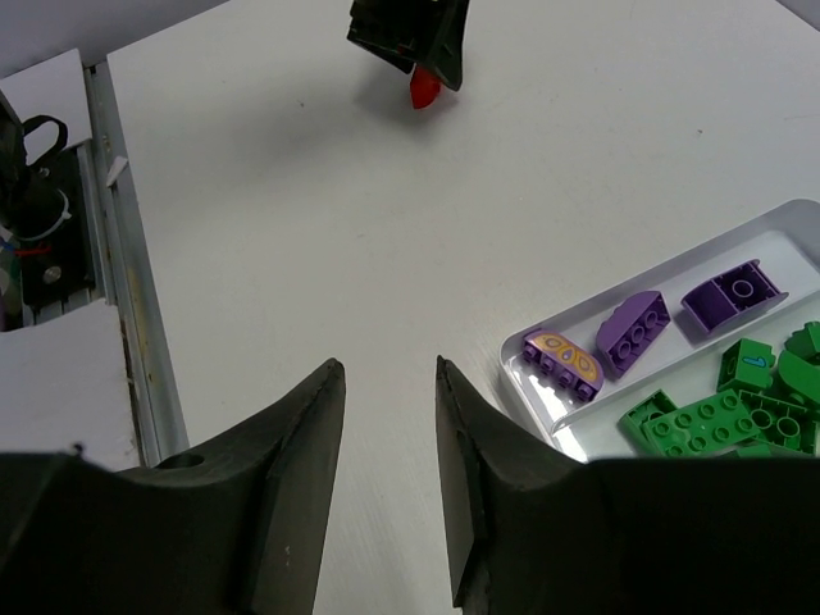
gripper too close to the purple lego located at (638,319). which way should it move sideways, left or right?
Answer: Left.
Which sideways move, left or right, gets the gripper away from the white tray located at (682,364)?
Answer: Left.
